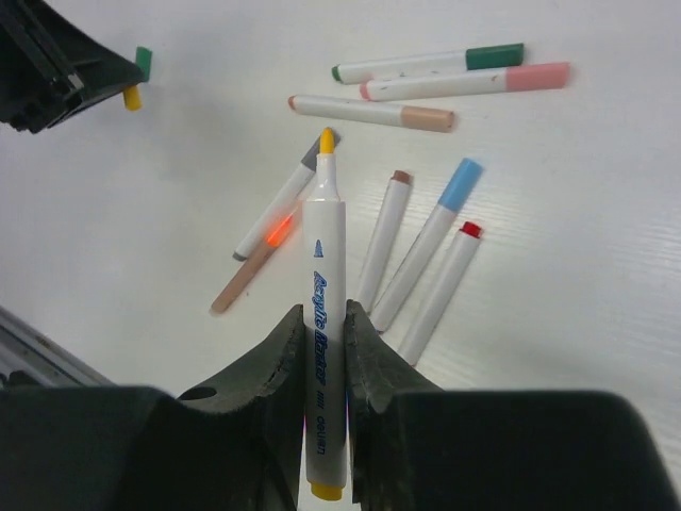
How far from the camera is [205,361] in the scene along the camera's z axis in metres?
0.346

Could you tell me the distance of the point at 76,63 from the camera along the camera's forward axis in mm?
291

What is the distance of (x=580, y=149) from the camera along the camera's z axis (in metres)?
0.217

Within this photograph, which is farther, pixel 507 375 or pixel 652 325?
pixel 507 375

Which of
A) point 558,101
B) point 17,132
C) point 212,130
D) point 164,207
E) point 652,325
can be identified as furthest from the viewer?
point 17,132

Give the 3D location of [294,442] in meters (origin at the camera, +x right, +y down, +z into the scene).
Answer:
(-0.011, 0.041, 0.093)

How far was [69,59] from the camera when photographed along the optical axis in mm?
291

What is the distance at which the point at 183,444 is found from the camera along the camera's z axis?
0.130 feet

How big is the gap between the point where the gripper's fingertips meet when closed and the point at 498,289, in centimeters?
12.6

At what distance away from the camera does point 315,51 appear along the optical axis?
0.306 m

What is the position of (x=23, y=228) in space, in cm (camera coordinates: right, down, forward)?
(-39.5, -3.7, 51.6)

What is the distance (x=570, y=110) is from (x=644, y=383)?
0.466ft

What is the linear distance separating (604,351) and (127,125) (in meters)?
0.443

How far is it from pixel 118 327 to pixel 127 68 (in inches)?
9.30

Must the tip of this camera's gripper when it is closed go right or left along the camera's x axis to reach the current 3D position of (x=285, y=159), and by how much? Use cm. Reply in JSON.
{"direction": "left", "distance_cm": 3.7}

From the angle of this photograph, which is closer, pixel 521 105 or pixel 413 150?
pixel 521 105

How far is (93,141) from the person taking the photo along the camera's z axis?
0.447m

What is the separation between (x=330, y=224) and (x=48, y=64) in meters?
0.257

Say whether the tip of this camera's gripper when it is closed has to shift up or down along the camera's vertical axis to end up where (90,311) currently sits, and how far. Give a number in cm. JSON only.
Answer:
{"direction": "down", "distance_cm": 3.6}

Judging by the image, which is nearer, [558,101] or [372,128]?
[558,101]

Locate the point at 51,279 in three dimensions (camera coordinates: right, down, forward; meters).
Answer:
(-0.334, 0.024, 0.477)

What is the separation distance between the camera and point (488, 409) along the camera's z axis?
3.3cm

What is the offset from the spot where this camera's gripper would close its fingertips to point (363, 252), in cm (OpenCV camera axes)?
(1.9, -2.3, 13.0)

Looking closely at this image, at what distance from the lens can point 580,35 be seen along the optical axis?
0.220 metres

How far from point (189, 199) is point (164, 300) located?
9.4 centimetres

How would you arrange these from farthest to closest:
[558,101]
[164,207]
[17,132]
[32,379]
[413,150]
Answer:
[17,132] → [32,379] → [164,207] → [413,150] → [558,101]

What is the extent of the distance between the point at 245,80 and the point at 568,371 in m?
0.308
